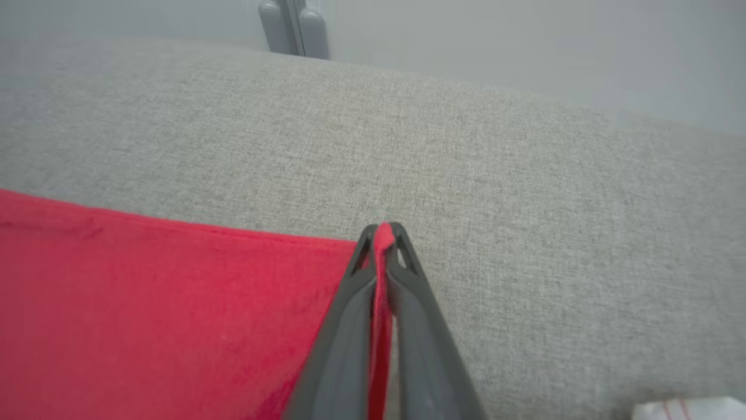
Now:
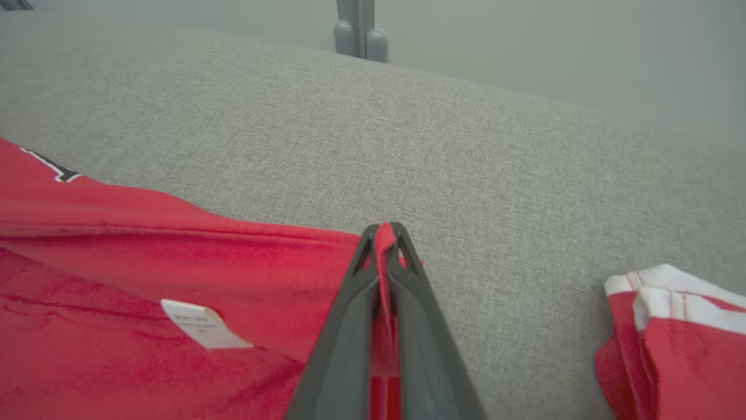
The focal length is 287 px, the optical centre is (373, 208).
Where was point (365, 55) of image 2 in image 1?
[300, 38]
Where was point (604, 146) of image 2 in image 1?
[602, 163]
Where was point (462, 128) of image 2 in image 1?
[408, 156]
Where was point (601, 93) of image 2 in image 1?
[572, 67]
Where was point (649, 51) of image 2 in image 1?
[625, 15]
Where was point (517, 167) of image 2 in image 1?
[490, 214]
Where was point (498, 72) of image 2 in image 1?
[456, 50]
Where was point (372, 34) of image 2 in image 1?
[304, 13]
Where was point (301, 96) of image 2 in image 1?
[170, 129]
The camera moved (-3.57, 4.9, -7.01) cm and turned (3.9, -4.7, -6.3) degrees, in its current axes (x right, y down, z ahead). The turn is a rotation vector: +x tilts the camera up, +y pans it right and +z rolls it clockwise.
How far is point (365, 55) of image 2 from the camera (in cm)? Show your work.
Same point in image 1: (300, 38)
Lens distortion: small
Without the rotation = (300, 38) rotated by (-3.9, 4.7, 6.3) degrees = (344, 60)
Disparity in x = 344 - 365 = -21 px
Pixels from centre = 344 - 373 = -29 px
Depth = (focal length · move right - pixels from centre · move ahead) / disparity = (287 · (-3.57) - (-29) · (-7.01)) / (-21) = (-1024.59 - 203.29) / (-21) = -1227.88 / (-21) = 58.5 cm
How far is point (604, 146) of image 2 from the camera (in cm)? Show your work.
Same point in image 1: (602, 163)
Lens distortion: small
Without the rotation = (602, 163) rotated by (-3.9, 4.7, 6.3) degrees = (645, 209)
Disparity in y = 209 - 146 = 63 px
Pixels from centre = 209 - 208 = 1 px
Depth = (focal length · move down - pixels from centre · move ahead) / disparity = (287 · 4.9 - 1 · (-7.01)) / 63 = (1406.3 - (-7.01)) / 63 = 1413.31 / 63 = 22.4 cm
